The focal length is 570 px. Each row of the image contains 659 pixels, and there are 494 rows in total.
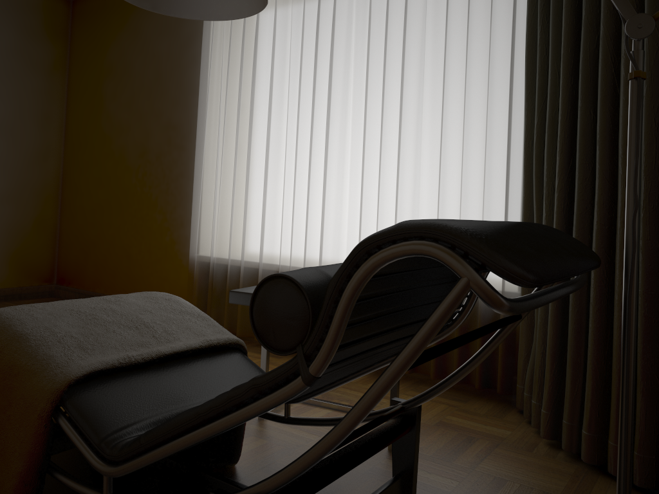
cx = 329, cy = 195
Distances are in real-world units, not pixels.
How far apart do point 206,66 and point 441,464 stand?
108 inches

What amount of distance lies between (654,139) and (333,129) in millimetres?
1666

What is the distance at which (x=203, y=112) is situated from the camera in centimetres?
366

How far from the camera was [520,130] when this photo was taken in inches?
98.4

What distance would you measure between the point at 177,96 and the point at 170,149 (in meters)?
0.37

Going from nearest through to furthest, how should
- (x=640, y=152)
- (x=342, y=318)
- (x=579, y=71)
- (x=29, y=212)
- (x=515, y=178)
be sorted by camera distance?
1. (x=342, y=318)
2. (x=640, y=152)
3. (x=579, y=71)
4. (x=515, y=178)
5. (x=29, y=212)

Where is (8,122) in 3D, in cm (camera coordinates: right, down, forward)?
(-246, -56, 435)

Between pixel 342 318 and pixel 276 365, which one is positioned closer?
pixel 342 318

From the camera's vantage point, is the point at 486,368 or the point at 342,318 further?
the point at 486,368

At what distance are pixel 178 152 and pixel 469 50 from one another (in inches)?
84.3

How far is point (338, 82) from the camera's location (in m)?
3.07

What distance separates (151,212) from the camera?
4.04 metres

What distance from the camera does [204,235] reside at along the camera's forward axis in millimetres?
3595

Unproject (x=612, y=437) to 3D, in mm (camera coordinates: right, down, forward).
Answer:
(889, 759, 1782)

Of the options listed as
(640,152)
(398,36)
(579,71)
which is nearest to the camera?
(640,152)

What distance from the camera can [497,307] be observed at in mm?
716

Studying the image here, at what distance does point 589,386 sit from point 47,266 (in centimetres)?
419

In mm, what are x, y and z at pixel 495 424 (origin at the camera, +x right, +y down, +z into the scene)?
(646, 893, 2216)

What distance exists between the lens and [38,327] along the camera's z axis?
4.58 feet

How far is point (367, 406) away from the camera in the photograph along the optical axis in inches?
31.1

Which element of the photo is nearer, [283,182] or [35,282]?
[283,182]

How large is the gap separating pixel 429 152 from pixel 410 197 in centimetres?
24

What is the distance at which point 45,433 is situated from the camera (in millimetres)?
1204
